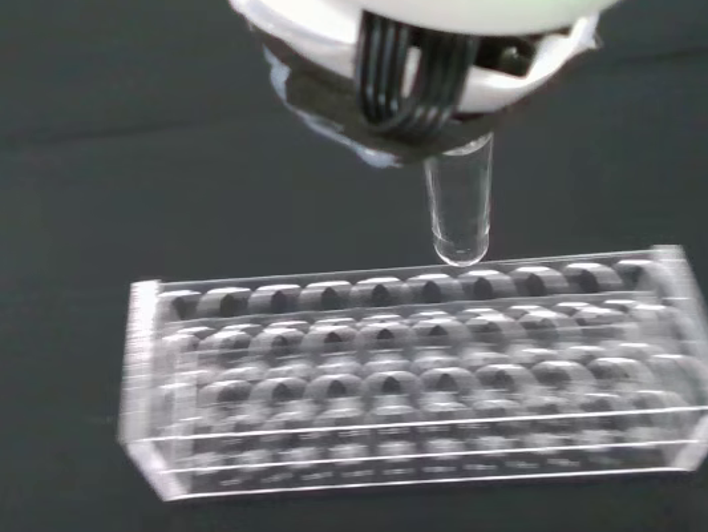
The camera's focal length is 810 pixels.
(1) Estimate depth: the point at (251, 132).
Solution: 21.0 in
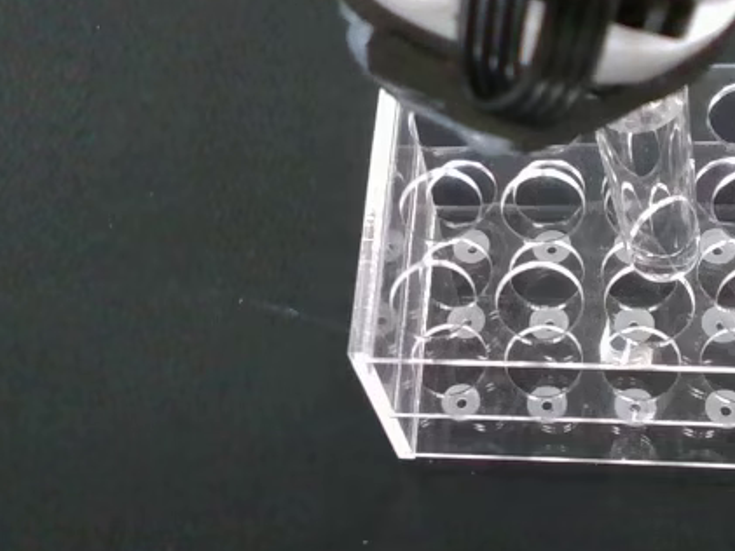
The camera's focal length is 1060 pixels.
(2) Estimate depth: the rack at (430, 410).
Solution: 11.4 in
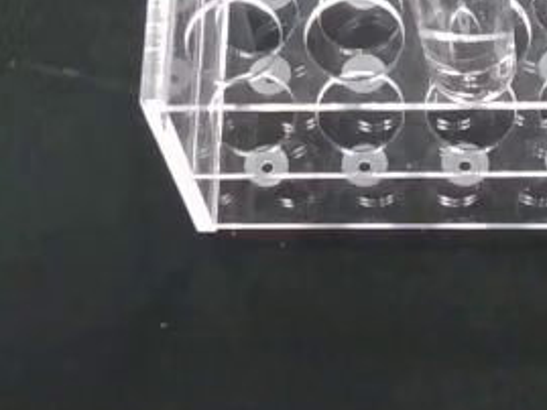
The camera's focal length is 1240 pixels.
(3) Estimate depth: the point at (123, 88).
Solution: 12.7 in
